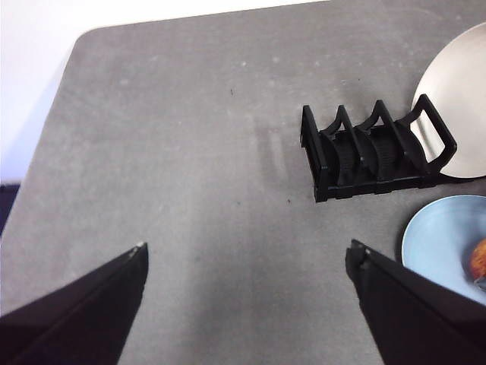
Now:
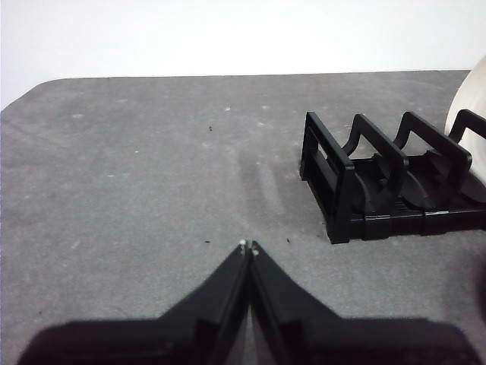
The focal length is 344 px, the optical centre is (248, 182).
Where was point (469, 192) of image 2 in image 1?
[414, 160]
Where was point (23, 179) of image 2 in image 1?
[109, 154]
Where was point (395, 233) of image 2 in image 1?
[357, 193]
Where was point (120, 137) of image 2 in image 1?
[164, 106]
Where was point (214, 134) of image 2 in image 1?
[235, 99]
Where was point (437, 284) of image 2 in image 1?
[374, 229]
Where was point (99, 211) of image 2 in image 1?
[168, 181]
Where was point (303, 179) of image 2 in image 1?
[302, 146]
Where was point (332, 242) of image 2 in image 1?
[316, 201]
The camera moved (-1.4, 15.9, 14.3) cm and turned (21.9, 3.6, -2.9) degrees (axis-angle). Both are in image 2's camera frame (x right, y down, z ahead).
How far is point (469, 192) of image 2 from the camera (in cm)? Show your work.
Same point in image 1: (414, 160)
Lens distortion: small
With the camera's turn undone = (414, 160) rotated by (-21.9, -3.6, 2.9) degrees = (394, 302)
Disparity in y = 302 − 192 = 110 px
Pixels from centre = 302 − 182 = 120 px
Depth = (focal length × move down − pixels from centre × move ahead) ÷ disparity = (344 × 15.9 − 120 × 14.3) ÷ 110 = (5469.6 − 1716) ÷ 110 = 3753.6 ÷ 110 = 34.1 cm
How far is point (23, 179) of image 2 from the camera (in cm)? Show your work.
Same point in image 1: (109, 154)
Lens distortion: small
With the camera's turn undone = (109, 154) rotated by (-21.9, -3.6, 2.9) degrees = (75, 282)
Disparity in y = 282 − 179 = 103 px
Pixels from centre = 282 − 182 = 100 px
Depth = (focal length × move down − pixels from centre × move ahead) ÷ disparity = (344 × 15.9 − 100 × 14.3) ÷ 103 = (5469.6 − 1430) ÷ 103 = 4039.6 ÷ 103 = 39.2 cm
